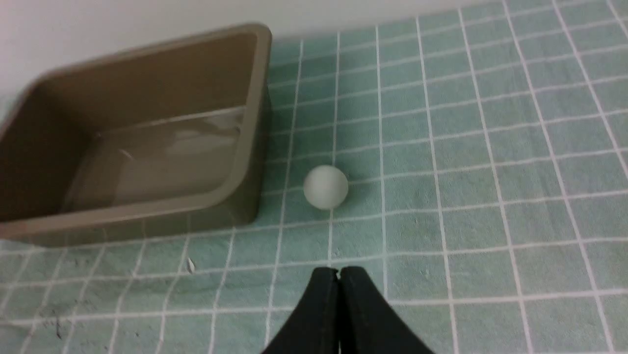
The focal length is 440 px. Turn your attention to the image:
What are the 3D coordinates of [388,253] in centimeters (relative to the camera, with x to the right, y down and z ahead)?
(5.4, 5.6, 36.6)

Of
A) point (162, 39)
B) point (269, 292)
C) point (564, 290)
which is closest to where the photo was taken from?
point (564, 290)

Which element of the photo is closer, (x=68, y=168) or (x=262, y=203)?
(x=262, y=203)

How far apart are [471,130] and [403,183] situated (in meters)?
0.08

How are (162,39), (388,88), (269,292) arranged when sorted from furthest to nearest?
(162,39) → (388,88) → (269,292)

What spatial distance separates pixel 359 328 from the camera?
0.09 metres

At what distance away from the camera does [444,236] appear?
1.187 feet

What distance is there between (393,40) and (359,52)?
0.136 ft

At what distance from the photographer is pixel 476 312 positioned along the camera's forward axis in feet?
1.05

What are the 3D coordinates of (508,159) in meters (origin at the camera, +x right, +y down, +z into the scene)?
(0.159, -0.022, 0.386)

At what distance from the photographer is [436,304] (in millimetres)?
333

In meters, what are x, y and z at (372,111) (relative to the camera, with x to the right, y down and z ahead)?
(0.051, -0.077, 0.467)

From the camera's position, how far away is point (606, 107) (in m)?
0.39

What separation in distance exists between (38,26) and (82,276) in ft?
1.11

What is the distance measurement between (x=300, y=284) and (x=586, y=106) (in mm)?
293

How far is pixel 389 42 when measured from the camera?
1.714ft

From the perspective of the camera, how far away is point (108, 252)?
475 mm

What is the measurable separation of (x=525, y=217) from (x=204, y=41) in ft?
1.15

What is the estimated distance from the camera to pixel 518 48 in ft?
1.49

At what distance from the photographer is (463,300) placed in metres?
0.33

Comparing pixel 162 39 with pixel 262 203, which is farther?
pixel 162 39

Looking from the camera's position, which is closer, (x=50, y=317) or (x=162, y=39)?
(x=50, y=317)

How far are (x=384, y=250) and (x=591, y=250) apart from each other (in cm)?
15.0
